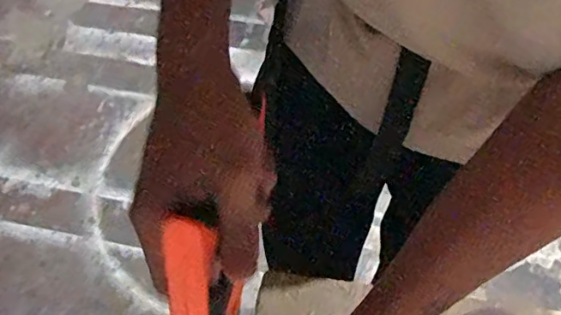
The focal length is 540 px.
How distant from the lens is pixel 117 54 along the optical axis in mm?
1784

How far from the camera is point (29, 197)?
4.888ft

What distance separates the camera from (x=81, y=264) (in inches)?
53.78

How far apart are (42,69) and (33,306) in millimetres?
768

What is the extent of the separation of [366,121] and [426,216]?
12.6 cm

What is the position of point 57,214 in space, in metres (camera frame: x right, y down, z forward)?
(-0.598, 0.159, 1.455)

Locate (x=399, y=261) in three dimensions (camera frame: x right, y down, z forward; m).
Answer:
(0.086, 0.076, 0.382)

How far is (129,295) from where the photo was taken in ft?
4.350

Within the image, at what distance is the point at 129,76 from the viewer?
174.2cm

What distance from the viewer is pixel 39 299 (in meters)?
1.322

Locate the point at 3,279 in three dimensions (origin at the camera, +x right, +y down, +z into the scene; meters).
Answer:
(-0.697, 0.313, 1.350)

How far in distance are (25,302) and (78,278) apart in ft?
0.446

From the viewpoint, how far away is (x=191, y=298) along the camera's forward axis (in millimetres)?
287

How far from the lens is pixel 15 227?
143.4 centimetres

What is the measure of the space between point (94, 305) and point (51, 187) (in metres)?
0.381

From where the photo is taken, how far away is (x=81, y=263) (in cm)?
136.5

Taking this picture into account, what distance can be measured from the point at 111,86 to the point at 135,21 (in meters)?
0.271

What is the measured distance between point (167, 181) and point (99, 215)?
3.991 feet
